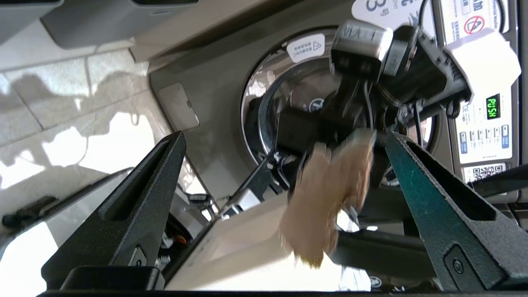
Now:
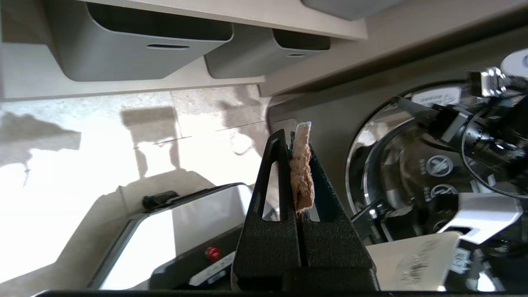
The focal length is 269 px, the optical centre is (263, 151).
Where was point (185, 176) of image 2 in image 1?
[63, 172]
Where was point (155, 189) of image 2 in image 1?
[24, 198]
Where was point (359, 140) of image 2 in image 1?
[249, 92]
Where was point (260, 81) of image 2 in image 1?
[130, 44]
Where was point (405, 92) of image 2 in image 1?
[282, 41]
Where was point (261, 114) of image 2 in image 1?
[142, 83]
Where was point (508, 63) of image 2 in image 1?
[357, 7]
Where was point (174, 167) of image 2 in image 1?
[43, 167]
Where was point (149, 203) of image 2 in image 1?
[13, 222]
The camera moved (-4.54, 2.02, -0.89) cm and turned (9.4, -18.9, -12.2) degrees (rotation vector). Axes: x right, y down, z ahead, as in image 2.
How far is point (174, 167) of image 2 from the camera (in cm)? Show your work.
Same point in image 1: (43, 167)
Lens distortion: small
Corrected for the turn = (43, 167) rotated by (-9.4, 18.9, 12.2) degrees = (158, 174)
Disparity in x = 158 - 174 = -16 px
Pixels from centre = 158 - 263 = -105 px
Depth = (focal length · move right - pixels from centre · move ahead) / disparity = (269 · (-4.54) - (-105) · (-0.89)) / (-16) = (-1221.26 - 93.45) / (-16) = -1314.71 / (-16) = 82.2 cm
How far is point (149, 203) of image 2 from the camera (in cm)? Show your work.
Same point in image 1: (13, 222)
Lens distortion: small
Corrected for the turn = (13, 222) rotated by (-9.4, 18.9, 12.2) degrees = (126, 213)
Disparity in x = 126 - 149 = -23 px
Pixels from centre = 126 - 263 = -137 px
Depth = (focal length · move right - pixels from centre · move ahead) / disparity = (269 · (-4.54) - (-137) · (-0.89)) / (-23) = (-1221.26 - 121.93) / (-23) = -1343.19 / (-23) = 58.4 cm
